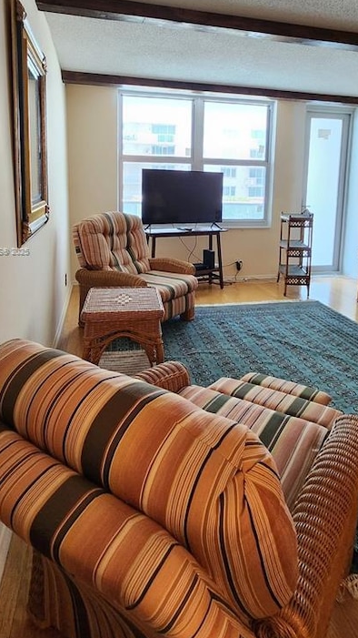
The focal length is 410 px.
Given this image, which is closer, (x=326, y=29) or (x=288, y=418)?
(x=288, y=418)

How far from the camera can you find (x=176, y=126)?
4721 mm

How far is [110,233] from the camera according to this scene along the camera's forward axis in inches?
140

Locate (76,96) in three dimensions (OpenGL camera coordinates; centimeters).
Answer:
(-114, 247, -433)

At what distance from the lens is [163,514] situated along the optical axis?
0.65m

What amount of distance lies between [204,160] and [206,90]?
0.84 m

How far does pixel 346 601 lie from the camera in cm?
144

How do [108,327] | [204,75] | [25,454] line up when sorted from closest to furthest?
[25,454] < [108,327] < [204,75]

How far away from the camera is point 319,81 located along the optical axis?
3.91m

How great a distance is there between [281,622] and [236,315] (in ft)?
10.5

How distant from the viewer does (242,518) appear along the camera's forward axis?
62cm

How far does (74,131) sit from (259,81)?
211 cm

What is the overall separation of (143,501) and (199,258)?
4.62m

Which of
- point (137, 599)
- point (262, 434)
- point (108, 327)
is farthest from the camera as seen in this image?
point (108, 327)

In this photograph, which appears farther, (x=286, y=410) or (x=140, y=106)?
(x=140, y=106)

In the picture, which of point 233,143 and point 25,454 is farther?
point 233,143

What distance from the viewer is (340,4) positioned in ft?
7.33

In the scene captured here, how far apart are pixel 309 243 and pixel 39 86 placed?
12.3ft

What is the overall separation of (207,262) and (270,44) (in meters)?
2.48

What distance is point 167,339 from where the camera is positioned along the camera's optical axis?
10.9ft

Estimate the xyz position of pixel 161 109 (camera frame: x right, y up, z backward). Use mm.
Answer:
(-213, 2513, -4641)

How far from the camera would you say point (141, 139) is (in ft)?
15.4

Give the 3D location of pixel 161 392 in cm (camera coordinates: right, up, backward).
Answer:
(-3, -12, -75)
